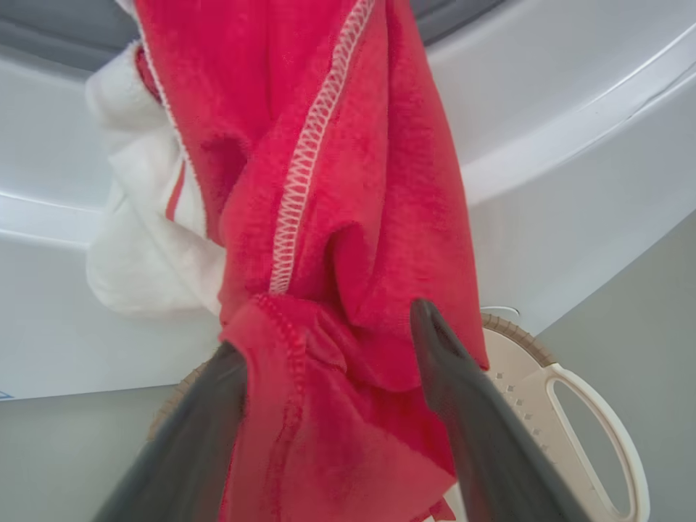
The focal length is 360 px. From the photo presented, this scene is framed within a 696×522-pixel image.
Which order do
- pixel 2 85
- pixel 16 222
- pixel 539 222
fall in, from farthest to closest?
pixel 539 222
pixel 16 222
pixel 2 85

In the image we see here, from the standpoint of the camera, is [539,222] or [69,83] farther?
[539,222]

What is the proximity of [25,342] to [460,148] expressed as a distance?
0.295 metres

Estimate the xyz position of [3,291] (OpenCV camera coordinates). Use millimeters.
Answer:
(-180, 16, 175)

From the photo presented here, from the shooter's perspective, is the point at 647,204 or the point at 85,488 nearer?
the point at 647,204

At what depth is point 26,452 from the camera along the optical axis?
306mm

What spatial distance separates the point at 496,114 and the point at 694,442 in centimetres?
48.8

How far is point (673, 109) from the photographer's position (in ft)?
0.492

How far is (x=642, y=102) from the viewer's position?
0.484ft

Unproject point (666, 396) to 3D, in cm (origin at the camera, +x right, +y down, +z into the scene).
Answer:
(38.4, 16.3, 42.3)

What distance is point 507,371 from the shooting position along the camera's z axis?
283mm

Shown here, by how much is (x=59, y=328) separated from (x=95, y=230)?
0.318ft

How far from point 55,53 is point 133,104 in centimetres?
2.9

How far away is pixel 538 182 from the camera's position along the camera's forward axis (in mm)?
176

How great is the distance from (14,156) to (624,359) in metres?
0.597

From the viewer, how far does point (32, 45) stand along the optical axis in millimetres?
108

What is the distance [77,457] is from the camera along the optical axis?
310mm

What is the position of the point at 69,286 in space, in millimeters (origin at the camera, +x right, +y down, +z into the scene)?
(-149, 14, 182)

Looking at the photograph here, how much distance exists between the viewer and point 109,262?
17.5 centimetres

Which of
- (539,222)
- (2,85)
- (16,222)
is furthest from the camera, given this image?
(539,222)

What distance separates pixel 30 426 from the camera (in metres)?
0.318

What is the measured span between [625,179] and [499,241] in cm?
7.0

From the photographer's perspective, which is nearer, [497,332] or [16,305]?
[16,305]
